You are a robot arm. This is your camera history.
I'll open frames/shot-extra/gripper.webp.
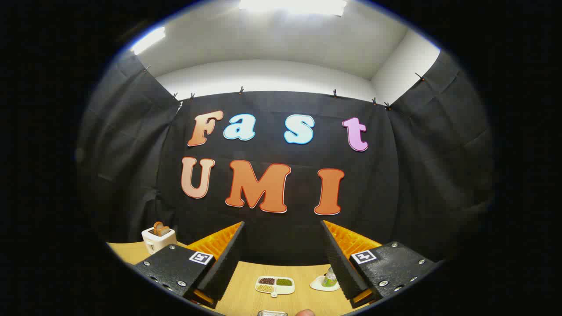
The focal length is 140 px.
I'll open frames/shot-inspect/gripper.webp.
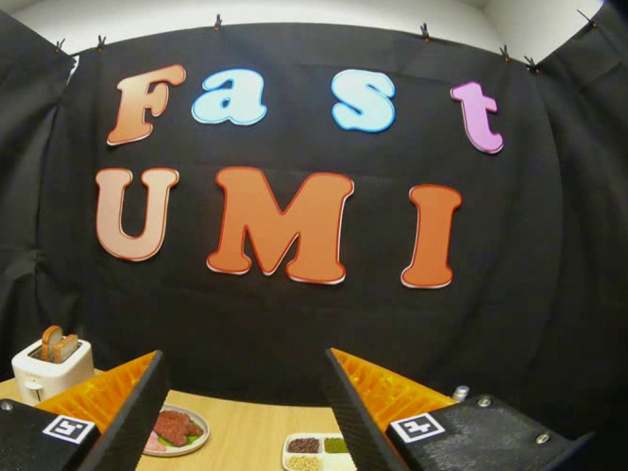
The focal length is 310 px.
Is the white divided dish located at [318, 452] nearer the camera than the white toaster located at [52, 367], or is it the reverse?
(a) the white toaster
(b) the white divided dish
a

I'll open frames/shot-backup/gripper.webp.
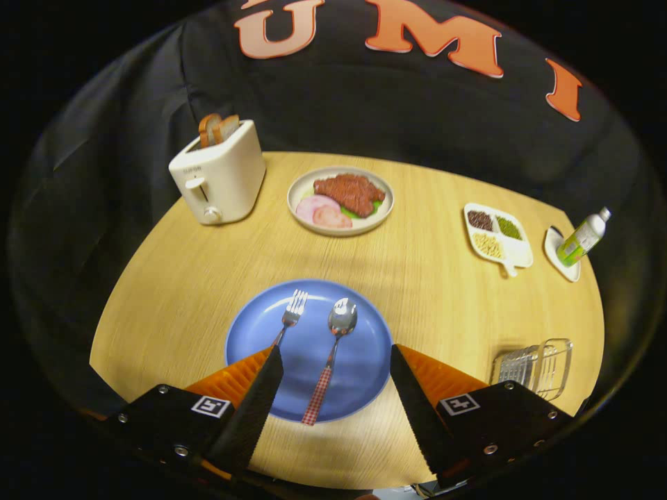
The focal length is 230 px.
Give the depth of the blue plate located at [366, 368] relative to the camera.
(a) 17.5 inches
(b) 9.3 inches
b

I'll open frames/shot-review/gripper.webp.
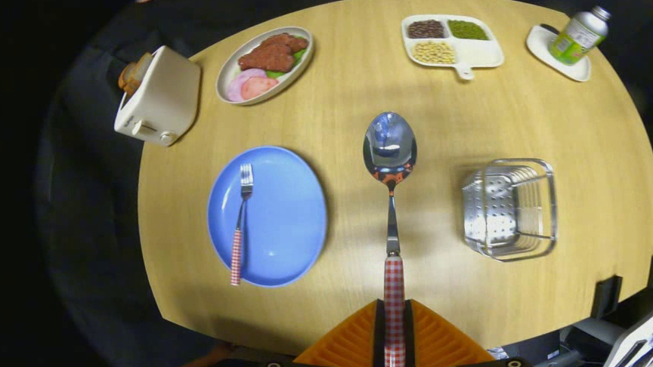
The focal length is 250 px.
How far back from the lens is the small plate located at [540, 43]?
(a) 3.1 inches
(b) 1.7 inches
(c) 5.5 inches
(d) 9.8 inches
d

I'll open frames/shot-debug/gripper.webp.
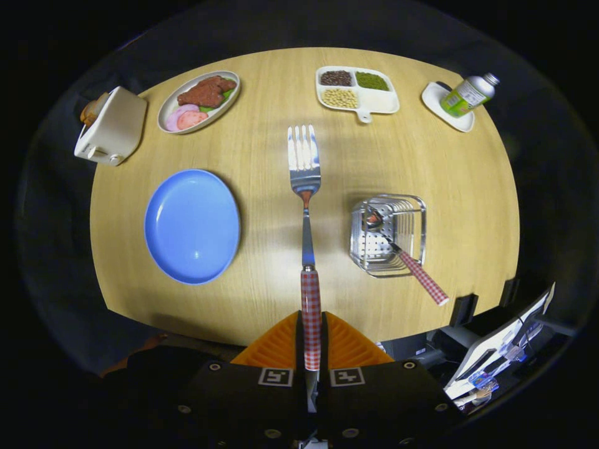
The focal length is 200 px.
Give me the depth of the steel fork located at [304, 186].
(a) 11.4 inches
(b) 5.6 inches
b

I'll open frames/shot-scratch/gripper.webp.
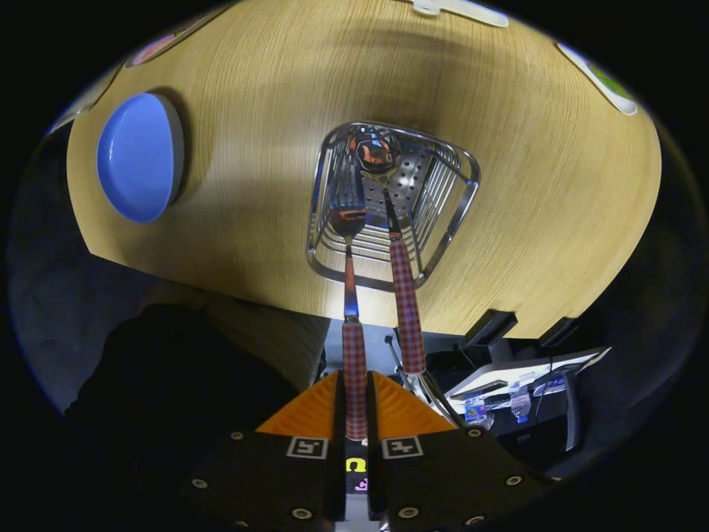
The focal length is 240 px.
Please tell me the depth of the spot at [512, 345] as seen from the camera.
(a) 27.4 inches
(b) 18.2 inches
a

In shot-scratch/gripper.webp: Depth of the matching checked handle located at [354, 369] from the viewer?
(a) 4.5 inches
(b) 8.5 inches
a

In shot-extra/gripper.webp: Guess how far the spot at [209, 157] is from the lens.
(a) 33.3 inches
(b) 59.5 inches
a

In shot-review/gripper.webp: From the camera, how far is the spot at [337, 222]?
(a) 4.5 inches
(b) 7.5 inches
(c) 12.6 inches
c

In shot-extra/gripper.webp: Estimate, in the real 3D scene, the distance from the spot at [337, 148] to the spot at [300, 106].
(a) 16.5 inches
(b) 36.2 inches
a

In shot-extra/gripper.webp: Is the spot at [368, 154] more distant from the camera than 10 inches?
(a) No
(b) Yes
b

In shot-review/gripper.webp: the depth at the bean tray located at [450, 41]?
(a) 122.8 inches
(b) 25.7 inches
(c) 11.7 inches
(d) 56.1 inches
c

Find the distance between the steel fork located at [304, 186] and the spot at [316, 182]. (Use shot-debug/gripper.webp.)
0.3 inches

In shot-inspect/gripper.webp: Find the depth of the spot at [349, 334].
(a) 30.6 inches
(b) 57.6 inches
a

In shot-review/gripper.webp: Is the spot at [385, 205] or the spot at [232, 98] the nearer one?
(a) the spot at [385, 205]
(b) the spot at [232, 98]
a

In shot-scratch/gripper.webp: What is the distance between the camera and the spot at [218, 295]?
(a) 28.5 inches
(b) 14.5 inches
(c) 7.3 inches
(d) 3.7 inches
b

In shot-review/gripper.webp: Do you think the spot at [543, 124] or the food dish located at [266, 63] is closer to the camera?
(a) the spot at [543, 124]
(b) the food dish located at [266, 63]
a

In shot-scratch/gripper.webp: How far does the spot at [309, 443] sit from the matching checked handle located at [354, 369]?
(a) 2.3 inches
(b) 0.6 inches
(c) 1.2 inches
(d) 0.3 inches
a

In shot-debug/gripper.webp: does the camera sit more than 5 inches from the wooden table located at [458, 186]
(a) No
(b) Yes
b

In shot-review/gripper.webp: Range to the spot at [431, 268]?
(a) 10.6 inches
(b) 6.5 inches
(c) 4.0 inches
a

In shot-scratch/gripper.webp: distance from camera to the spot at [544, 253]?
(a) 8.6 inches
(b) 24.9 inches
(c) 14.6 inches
a

